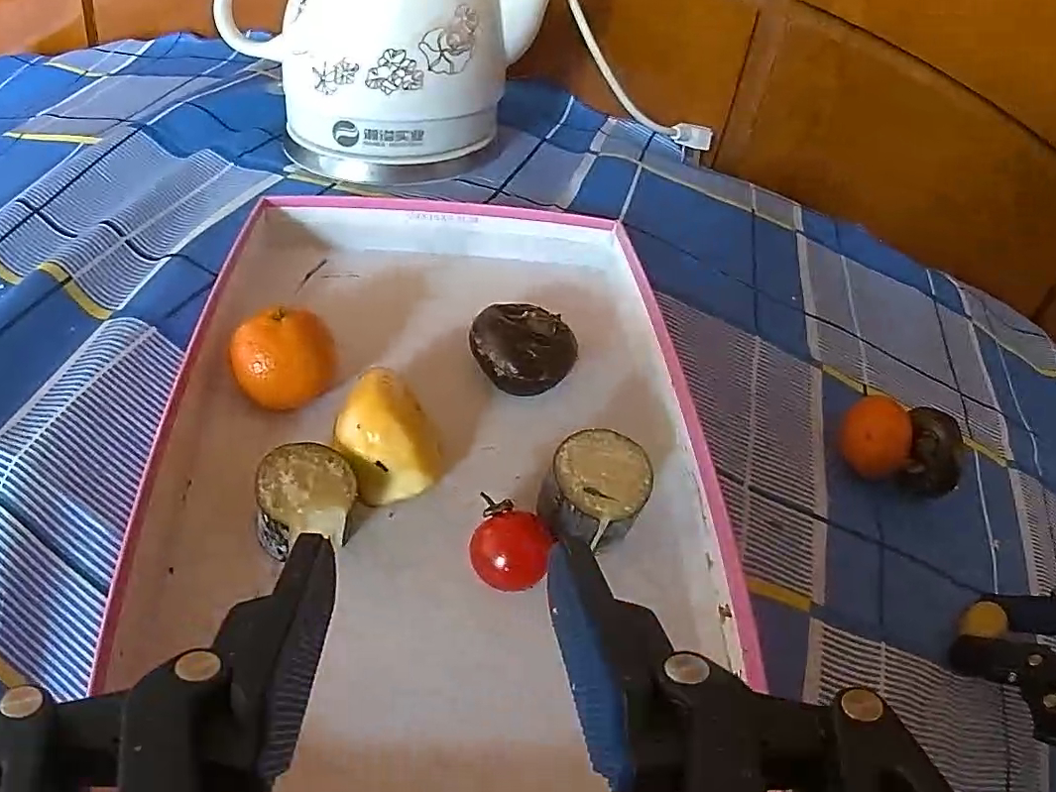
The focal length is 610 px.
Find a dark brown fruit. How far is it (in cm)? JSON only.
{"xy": [524, 349], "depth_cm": 23.8}
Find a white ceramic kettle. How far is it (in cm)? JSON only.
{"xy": [395, 37], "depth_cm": 30.3}
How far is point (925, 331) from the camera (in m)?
0.336
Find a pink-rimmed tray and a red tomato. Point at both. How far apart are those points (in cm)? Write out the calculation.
Pink-rimmed tray: at (682, 394), depth ≈ 22.1 cm
Red tomato: at (511, 549), depth ≈ 17.8 cm
Gap across the image ≈ 8.5 cm
Depth gap = 22.1 - 17.8 = 4.3 cm
Distance = √(gap across the image² + depth gap²) = √(8.5² + 4.3²) = 9.5 cm
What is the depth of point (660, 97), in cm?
45.1
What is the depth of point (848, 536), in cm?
22.0
